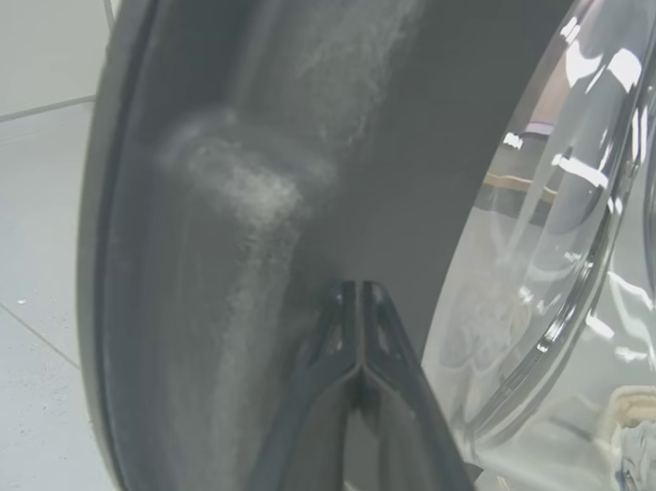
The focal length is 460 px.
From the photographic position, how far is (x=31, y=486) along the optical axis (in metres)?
0.59

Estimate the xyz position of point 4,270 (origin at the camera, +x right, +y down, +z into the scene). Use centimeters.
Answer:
(-63.4, 4.9, 95.5)

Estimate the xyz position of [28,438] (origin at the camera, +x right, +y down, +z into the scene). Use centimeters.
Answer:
(-40.1, 26.0, 64.8)

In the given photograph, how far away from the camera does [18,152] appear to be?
1.43m

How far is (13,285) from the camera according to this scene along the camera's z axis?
0.92m

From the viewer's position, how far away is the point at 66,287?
2.991 feet

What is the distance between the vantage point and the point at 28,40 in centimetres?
145.1

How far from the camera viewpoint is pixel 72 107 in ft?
5.76

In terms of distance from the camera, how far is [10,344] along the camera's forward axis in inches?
31.24

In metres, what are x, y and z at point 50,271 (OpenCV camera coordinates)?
(-0.545, 0.051, 0.955)

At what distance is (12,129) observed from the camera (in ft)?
5.19

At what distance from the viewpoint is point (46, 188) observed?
1.25 meters
